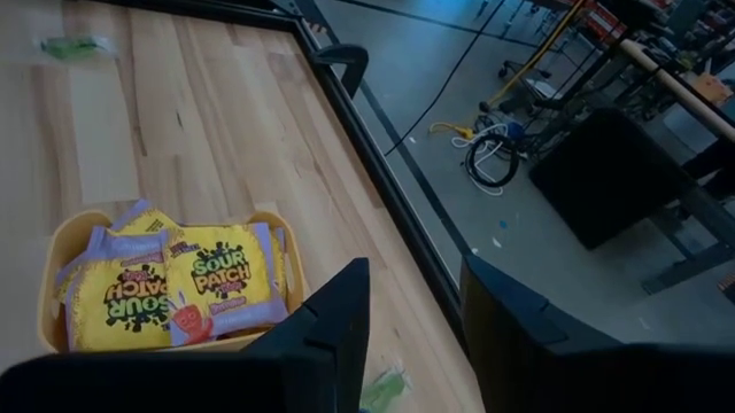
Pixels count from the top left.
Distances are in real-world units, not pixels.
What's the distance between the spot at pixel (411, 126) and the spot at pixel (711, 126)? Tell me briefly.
My estimate is 146 centimeters.
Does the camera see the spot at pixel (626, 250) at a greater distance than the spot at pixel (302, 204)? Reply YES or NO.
YES
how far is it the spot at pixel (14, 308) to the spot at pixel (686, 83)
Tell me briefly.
Looks like 256 centimeters.
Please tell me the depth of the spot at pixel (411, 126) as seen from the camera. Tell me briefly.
Approximately 218 centimeters.
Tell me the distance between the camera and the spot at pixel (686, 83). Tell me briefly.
188 centimeters.
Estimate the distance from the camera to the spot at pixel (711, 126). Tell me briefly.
That's 179 centimeters.
